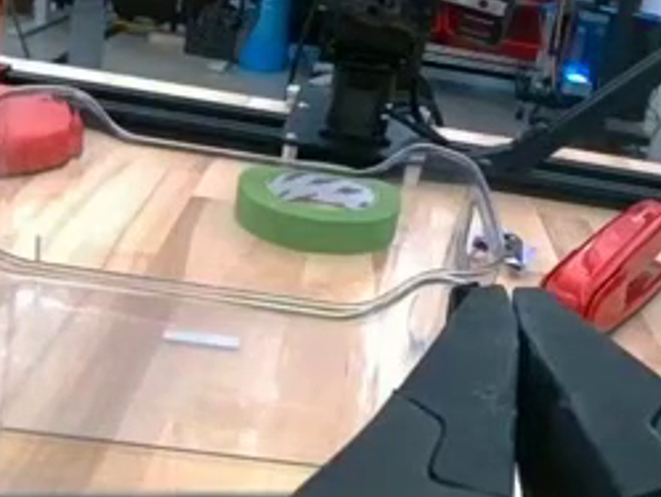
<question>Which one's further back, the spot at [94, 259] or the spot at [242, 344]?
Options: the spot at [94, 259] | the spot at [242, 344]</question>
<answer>the spot at [94, 259]</answer>
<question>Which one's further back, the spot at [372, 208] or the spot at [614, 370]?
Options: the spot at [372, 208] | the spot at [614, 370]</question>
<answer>the spot at [372, 208]</answer>
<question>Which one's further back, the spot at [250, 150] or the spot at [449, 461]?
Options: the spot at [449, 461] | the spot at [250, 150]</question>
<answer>the spot at [250, 150]</answer>
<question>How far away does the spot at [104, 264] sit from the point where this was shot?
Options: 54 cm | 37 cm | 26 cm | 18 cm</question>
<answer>54 cm</answer>
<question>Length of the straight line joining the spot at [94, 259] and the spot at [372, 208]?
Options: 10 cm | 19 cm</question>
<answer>19 cm</answer>
